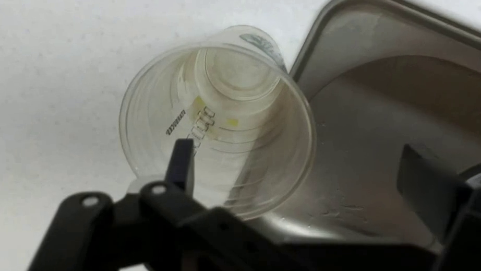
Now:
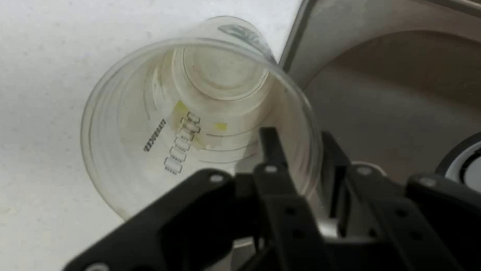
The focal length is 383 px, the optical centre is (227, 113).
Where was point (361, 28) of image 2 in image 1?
[369, 49]
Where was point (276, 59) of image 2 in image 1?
[287, 68]
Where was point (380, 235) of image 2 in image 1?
on the gripper
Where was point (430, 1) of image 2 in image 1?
[434, 30]
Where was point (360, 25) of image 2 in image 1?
[368, 46]
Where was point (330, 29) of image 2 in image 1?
[340, 47]
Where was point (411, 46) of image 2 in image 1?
[425, 70]
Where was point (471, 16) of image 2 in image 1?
[472, 48]
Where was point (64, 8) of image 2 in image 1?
[107, 5]
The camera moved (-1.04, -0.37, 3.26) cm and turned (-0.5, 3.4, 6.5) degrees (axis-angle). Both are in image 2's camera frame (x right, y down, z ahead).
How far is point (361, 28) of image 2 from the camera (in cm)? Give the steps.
Same point in image 1: (369, 49)
Lens distortion: small
With the camera's turn undone = (369, 49) rotated by (0.5, -3.4, -6.5) degrees = (336, 33)
Parallax in x = 336 - 361 = -25 px
Pixels from centre = 336 - 227 = 109 px
Depth = (focal length * move right - pixels from centre * move ahead) / parallax = (383 * (-1.04) - 109 * 3.26) / (-25) = (-398.32 - 355.34) / (-25) = -753.66 / (-25) = 30.1 cm
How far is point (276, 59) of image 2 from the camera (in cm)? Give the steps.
Same point in image 1: (287, 68)
Lens distortion: small
With the camera's turn undone = (287, 68) rotated by (0.5, -3.4, -6.5) degrees = (258, 60)
Parallax in x = 258 - 276 = -18 px
Pixels from centre = 258 - 227 = 31 px
Depth = (focal length * move right - pixels from centre * move ahead) / parallax = (383 * (-1.04) - 31 * 3.26) / (-18) = (-398.32 - 101.06) / (-18) = -499.38 / (-18) = 27.7 cm
